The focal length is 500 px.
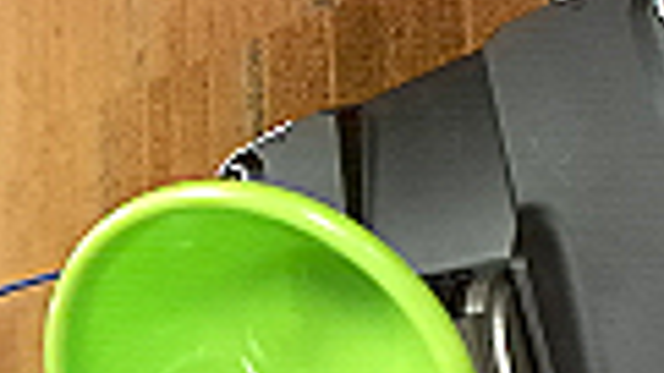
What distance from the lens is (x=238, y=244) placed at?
0.158 meters

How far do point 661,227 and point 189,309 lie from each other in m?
0.368

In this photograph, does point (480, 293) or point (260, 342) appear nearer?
point (260, 342)

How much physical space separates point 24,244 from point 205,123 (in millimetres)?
633

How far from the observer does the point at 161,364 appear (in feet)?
0.549

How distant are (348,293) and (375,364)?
0.024 metres

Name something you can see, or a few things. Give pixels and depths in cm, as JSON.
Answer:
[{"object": "green bowl", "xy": [266, 337], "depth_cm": 17.4}]

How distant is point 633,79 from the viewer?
398 mm

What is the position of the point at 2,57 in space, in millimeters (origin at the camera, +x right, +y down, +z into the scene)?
(-932, -367, 1518)

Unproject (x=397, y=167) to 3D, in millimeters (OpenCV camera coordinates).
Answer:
(79, -23, 583)

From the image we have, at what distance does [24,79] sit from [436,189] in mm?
1337

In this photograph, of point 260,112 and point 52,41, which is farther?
point 52,41

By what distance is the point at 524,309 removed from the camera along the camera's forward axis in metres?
0.379

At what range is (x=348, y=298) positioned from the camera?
6.19 inches

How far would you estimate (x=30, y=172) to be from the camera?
1.392 metres

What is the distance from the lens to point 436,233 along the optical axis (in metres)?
0.534

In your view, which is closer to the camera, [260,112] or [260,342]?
[260,342]

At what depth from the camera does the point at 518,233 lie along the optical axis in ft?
1.384
